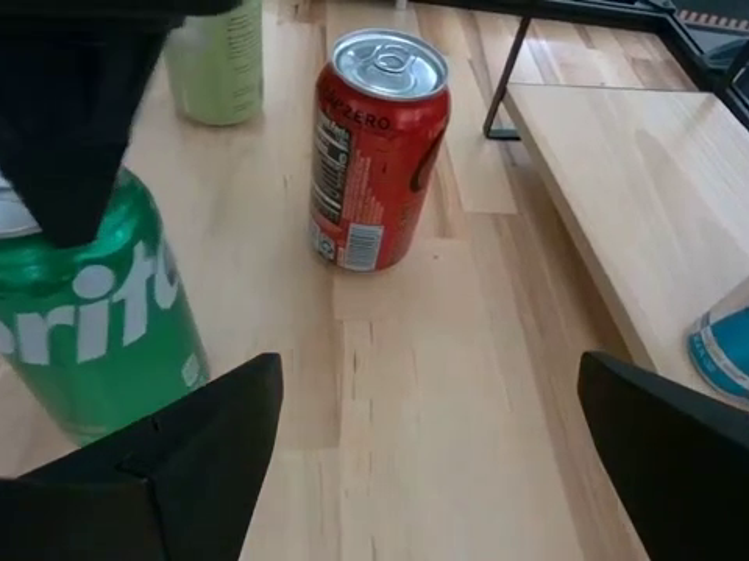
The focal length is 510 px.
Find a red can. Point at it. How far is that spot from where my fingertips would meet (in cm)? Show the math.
Where the fingertips would meet: pixel (440, 370), depth: about 10.9 cm
Red can: pixel (373, 148), depth: about 22.8 cm
Forward = object depth - fingertip depth = 22.8 - 10.9 = 11.9 cm
Right of the fingertips: about -1.8 cm
Down from the fingertips: about -7.9 cm
Distance = sqrt(forward^2 + right^2 + down^2) = sqrt(11.9^2 + (-1.8)^2 + (-7.9)^2) = 14.4 cm
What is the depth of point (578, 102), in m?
0.38
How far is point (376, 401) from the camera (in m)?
0.26
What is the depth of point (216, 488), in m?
0.07
